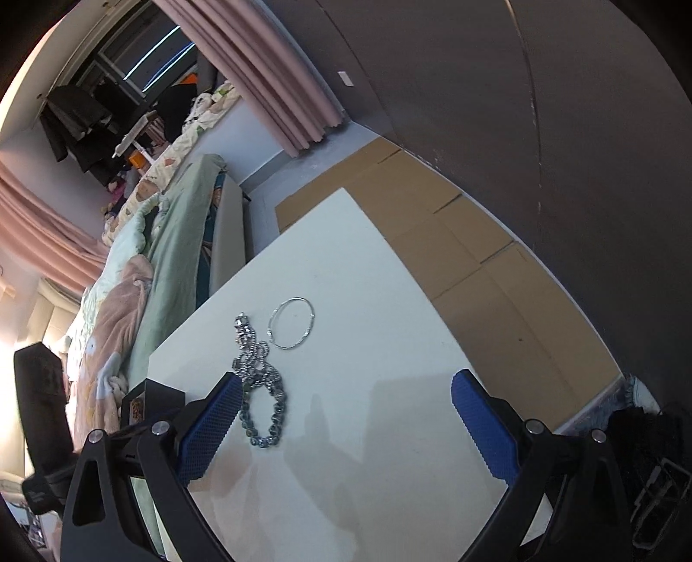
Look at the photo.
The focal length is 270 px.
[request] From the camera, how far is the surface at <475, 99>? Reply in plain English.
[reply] The camera sees the surface at <475, 99> at a depth of 0.393 metres.
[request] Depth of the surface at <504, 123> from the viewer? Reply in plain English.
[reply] The surface at <504, 123> appears at a camera distance of 0.372 metres.
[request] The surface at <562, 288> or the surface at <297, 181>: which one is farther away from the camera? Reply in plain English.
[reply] Checking the surface at <562, 288> against the surface at <297, 181>, the farther from the camera turns out to be the surface at <297, 181>.
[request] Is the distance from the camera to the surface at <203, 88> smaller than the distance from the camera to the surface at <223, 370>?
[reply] no
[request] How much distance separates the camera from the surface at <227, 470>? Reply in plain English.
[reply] The surface at <227, 470> sits 0.197 metres from the camera.
